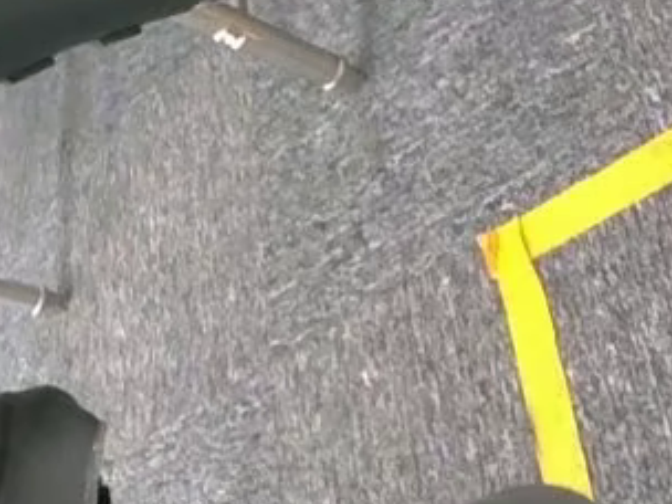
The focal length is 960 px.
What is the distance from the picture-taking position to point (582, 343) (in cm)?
58.1

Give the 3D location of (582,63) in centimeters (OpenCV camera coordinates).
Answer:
(16.2, -12.4, 60.8)

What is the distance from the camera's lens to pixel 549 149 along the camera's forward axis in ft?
2.057

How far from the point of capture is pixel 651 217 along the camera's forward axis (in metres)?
0.549

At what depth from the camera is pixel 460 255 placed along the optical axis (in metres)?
0.685

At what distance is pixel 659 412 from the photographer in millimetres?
529

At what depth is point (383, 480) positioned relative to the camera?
28.40 inches

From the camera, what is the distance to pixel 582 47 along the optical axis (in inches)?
24.01

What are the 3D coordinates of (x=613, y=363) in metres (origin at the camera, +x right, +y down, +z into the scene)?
(0.165, 0.067, 0.559)

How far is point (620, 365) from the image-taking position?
55.5cm

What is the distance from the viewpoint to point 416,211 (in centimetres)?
72.0

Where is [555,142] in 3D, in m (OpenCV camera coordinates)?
(0.146, -0.072, 0.622)

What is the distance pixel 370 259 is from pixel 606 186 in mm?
223
